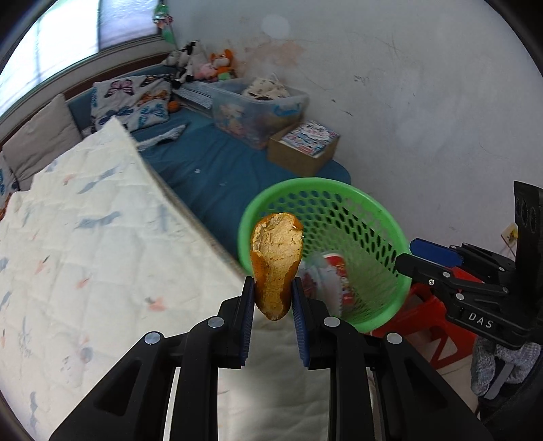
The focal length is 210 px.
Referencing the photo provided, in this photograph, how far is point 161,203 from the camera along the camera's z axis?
9.66 inches

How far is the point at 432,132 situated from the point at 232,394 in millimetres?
883

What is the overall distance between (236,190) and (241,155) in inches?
8.59

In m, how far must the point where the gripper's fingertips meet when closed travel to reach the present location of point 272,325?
0.07

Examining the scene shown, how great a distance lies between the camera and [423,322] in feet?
1.74

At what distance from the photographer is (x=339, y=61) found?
612 mm

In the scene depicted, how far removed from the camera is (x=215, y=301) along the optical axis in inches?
7.19

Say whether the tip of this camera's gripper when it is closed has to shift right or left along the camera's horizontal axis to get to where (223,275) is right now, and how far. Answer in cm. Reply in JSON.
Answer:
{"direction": "left", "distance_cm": 4.7}

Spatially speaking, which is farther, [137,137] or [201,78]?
[201,78]

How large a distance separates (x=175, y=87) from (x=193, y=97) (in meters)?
0.27

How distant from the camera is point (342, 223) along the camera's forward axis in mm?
409

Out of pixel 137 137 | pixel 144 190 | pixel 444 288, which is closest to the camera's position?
pixel 444 288

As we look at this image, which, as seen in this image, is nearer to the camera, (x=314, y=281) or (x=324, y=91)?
(x=314, y=281)

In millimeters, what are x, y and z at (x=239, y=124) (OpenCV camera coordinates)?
(-142, -477, 846)

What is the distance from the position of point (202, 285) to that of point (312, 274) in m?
0.20

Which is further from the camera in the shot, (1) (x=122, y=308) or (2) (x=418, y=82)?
(2) (x=418, y=82)

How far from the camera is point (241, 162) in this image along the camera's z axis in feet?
2.65

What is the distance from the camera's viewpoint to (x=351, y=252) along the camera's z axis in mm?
424

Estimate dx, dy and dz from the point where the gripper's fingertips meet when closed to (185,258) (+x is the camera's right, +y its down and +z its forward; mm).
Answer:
(-89, -6, 74)

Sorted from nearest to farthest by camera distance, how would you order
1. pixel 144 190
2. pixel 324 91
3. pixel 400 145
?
1. pixel 144 190
2. pixel 400 145
3. pixel 324 91

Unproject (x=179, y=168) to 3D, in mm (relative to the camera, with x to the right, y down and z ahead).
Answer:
(-368, -251, 761)

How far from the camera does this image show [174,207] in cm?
24.5

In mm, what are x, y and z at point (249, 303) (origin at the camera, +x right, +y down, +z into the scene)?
(-10, 35, 98)

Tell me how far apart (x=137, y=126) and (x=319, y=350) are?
1.40 meters

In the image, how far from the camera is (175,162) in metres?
0.78

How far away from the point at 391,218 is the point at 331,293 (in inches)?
6.65

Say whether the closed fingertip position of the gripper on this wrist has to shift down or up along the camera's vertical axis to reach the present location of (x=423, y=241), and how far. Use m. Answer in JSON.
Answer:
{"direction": "up", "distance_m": 0.025}
